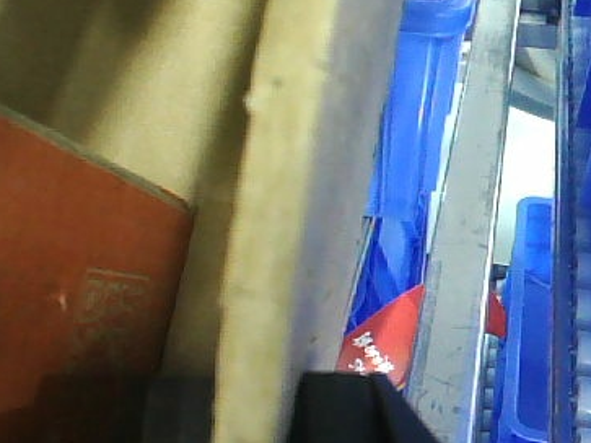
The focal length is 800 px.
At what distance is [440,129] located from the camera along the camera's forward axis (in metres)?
0.606

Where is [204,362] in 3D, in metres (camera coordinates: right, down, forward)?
(-0.026, 0.040, 0.229)

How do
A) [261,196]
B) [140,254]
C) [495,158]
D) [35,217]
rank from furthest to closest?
1. [495,158]
2. [140,254]
3. [35,217]
4. [261,196]

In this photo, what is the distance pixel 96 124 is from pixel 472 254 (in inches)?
11.99

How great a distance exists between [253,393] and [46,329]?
9.3 centimetres

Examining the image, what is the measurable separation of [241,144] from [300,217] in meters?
0.197

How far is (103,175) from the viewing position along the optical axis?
0.560 ft

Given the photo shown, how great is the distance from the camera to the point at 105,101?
277mm

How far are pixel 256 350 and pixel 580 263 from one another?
1.687 ft

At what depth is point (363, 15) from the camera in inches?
4.12

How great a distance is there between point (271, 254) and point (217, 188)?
19.1cm

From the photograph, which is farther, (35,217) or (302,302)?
(35,217)

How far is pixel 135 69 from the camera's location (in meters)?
0.279

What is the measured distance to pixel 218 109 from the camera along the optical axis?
0.275 m

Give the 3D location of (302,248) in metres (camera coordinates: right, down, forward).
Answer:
(0.001, 0.003, 0.079)

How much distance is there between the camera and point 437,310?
1.597 ft

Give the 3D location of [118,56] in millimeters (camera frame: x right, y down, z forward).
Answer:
(-63, -58, 280)

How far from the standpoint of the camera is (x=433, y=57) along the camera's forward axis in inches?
20.03

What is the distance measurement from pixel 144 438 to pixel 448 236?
446 millimetres

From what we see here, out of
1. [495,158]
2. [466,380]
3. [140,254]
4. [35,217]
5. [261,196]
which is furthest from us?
[495,158]

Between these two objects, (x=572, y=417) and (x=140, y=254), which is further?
(x=572, y=417)

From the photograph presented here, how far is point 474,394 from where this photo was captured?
1.488ft
